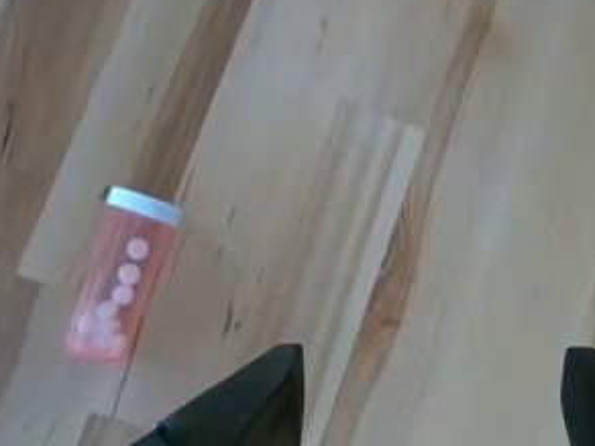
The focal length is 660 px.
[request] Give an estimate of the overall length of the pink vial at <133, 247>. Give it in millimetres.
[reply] 66 millimetres
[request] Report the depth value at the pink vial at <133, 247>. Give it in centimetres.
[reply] 26 centimetres
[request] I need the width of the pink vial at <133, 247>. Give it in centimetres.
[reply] 3 centimetres
